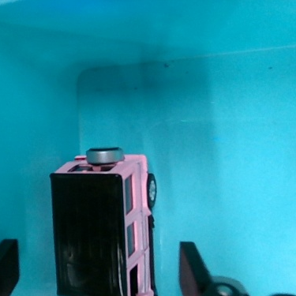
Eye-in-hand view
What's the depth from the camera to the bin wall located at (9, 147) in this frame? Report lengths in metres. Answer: 0.15 m.
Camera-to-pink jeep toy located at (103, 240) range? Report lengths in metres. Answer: 0.16 m.
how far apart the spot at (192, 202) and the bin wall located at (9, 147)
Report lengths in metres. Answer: 0.12 m.
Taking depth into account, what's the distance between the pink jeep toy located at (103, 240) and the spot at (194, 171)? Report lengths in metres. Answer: 0.08 m.
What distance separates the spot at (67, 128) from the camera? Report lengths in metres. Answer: 0.21 m.
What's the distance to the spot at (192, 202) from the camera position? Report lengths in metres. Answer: 0.20 m.
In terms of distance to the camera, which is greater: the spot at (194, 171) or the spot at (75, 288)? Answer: The spot at (194, 171).
